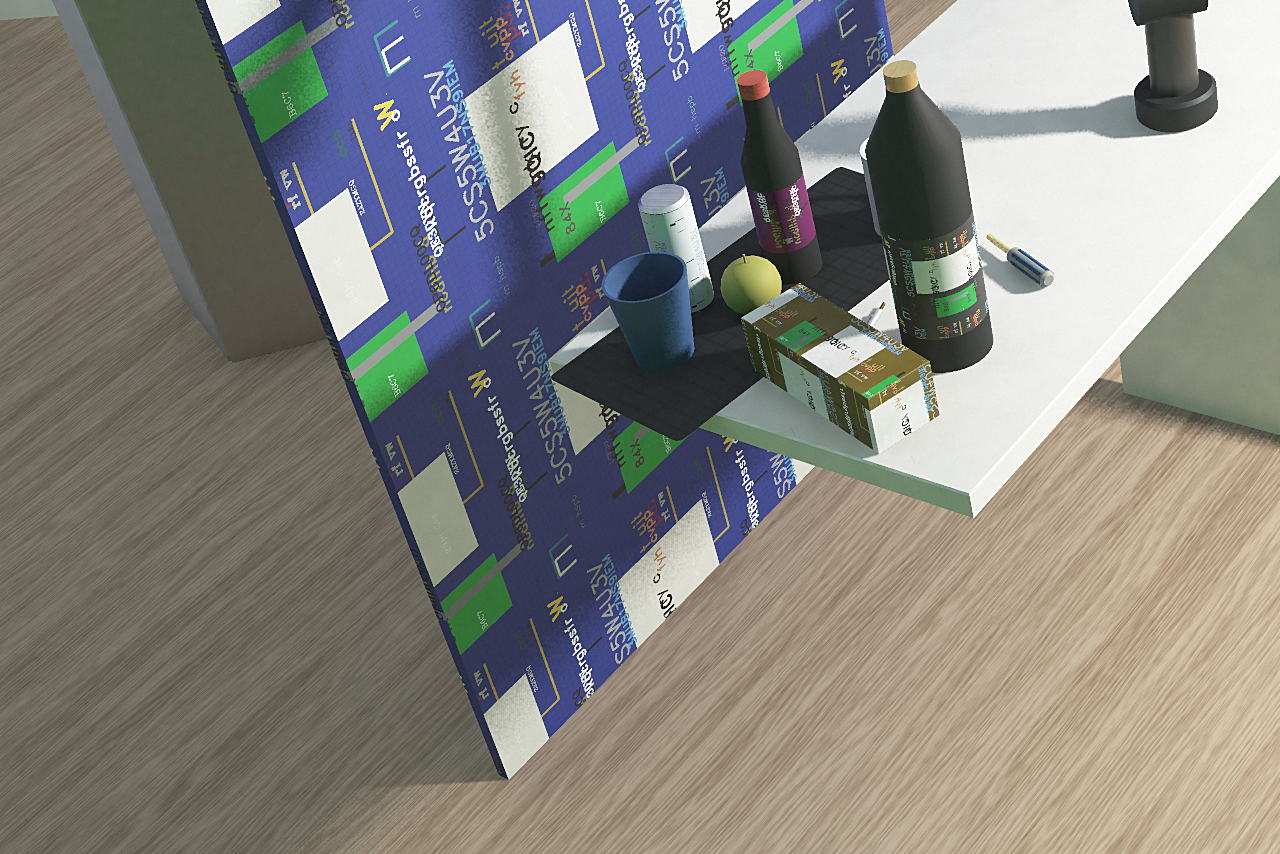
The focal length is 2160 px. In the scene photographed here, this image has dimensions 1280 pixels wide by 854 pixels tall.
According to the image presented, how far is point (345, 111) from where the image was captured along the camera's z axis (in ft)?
7.941

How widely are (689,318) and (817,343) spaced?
0.171m

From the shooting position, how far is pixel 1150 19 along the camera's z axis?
2244 millimetres

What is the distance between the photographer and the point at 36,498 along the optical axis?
374.5 centimetres

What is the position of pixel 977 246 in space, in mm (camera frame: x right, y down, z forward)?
(317, -170, 2029)

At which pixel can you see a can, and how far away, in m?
[677,237], 2.192 m

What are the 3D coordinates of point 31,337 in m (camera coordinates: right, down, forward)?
(-1.178, -0.173, 4.179)

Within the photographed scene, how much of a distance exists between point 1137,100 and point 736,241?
0.456 m

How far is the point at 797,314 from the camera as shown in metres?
2.096

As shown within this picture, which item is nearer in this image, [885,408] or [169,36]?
[885,408]

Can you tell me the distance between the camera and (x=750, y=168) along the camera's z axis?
2181mm

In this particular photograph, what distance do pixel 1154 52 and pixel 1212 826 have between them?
95.4cm

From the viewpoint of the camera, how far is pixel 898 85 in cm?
192.1

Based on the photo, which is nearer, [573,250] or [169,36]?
[573,250]

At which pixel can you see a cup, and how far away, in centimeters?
(652, 308), 212.6 centimeters

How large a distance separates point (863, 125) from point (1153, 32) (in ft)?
1.172

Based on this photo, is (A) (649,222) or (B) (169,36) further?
(B) (169,36)

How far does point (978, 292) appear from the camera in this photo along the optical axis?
204.4 cm

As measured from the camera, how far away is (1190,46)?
2.274 metres
